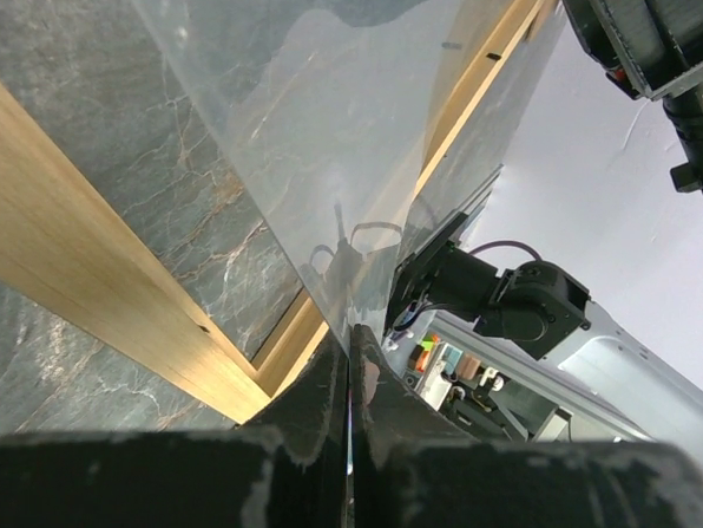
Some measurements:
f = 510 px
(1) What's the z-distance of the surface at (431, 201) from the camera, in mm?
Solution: It's roughly 395 millimetres from the lens.
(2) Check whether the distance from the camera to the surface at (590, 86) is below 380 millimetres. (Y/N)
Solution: N.
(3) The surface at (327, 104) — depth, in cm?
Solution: Close to 16.6 centimetres.
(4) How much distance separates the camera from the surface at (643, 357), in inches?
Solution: About 18.0 inches from the camera.
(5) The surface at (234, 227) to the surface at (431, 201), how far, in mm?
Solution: About 264 millimetres, straight-line.
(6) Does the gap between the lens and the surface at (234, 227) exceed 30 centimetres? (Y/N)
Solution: N.
